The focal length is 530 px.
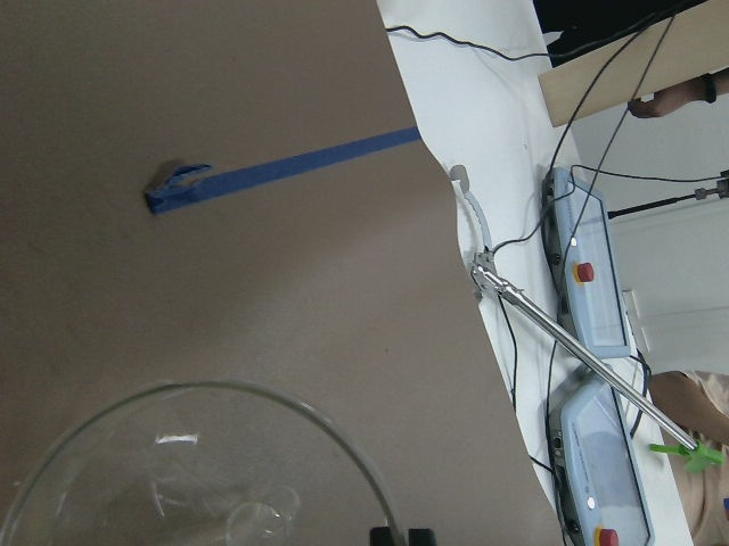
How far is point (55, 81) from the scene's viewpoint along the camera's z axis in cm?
19.8

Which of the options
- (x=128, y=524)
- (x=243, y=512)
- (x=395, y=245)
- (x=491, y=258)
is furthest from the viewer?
(x=491, y=258)

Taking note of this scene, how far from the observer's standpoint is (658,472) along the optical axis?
3.324 feet

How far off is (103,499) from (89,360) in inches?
1.95

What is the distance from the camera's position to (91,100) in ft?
0.682

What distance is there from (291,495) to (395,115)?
0.826 feet

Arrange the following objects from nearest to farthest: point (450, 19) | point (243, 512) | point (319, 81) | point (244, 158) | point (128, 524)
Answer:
point (128, 524), point (243, 512), point (244, 158), point (319, 81), point (450, 19)

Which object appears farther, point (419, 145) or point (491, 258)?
point (491, 258)

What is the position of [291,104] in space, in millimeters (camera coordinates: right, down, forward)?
(-41, -95, 292)

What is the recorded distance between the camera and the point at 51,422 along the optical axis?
17.9 cm

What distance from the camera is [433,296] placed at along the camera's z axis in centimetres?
36.4

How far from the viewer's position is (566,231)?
780 mm

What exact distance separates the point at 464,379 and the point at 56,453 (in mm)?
262

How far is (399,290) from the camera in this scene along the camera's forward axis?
0.337 m

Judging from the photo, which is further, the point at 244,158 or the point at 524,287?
the point at 524,287

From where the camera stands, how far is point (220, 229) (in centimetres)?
24.3

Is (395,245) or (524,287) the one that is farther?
(524,287)

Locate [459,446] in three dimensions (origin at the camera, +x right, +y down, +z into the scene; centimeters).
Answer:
(6.4, 11.5, 35.7)

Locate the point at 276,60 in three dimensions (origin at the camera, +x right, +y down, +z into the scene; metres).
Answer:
(-0.049, -0.118, 0.290)

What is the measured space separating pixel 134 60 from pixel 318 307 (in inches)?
5.61

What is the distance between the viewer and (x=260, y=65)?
27.9 centimetres

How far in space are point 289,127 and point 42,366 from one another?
0.558 feet

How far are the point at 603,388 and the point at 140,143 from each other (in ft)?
2.487
